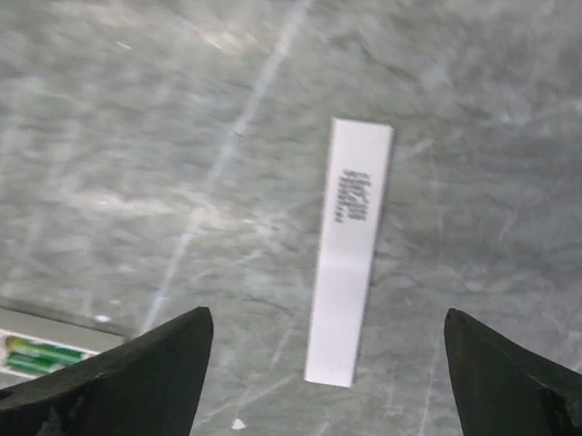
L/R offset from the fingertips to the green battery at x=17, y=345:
Left by 17.8cm
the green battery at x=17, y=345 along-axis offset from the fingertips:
3.7cm
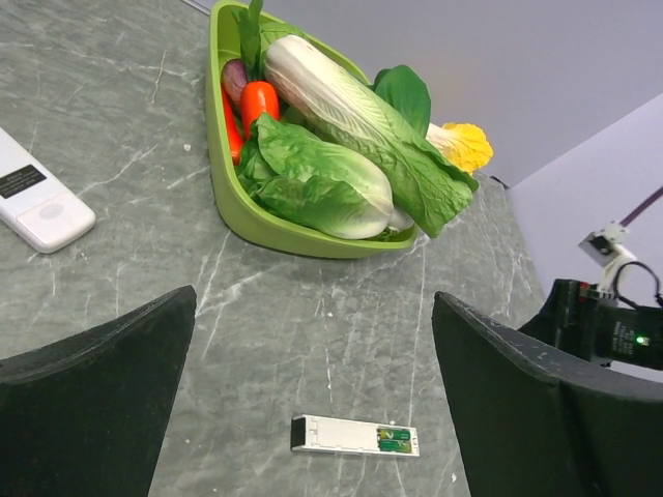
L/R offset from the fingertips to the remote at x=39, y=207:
Left by 23.4cm
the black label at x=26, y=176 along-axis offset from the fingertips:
17.5cm
